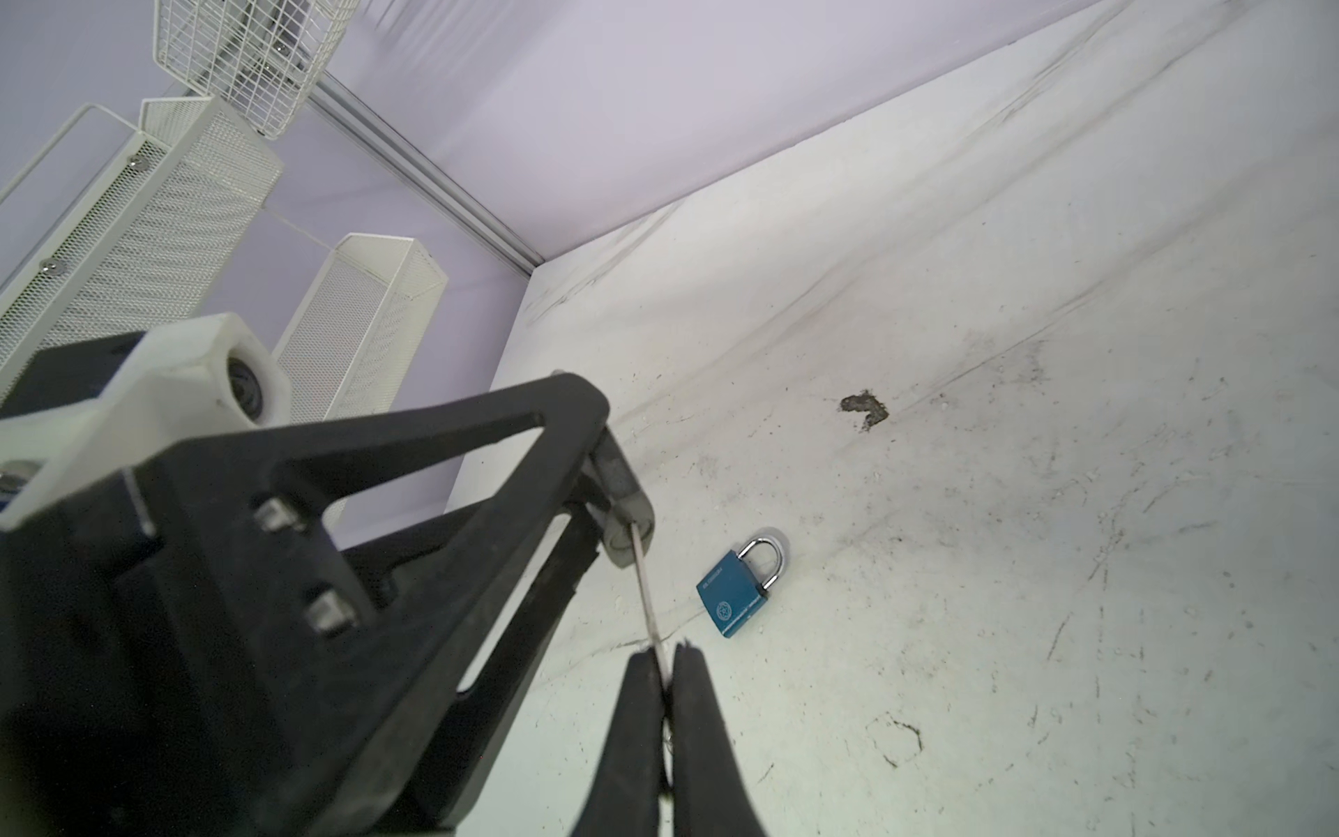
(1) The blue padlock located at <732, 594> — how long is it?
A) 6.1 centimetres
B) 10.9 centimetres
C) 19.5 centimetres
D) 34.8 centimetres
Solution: A
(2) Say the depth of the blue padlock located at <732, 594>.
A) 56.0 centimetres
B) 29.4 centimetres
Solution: B
